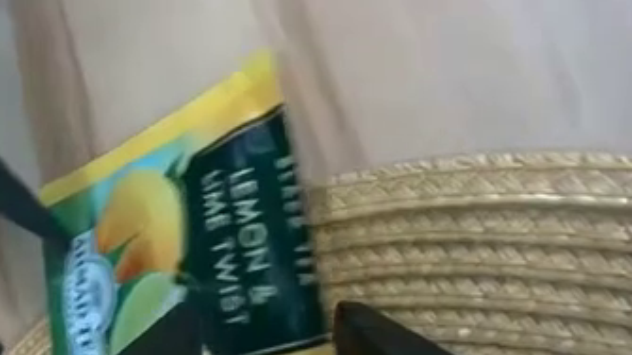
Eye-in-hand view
Measured from the camera, the spot at pixel 231,195 is twelve centimetres away.
Measured from the camera, the spot at pixel 65,101 is fifteen centimetres away.
Measured from the camera, the spot at pixel 234,74 is thirteen centimetres away.
Measured from the camera, the spot at pixel 559,119 is ten centimetres away.
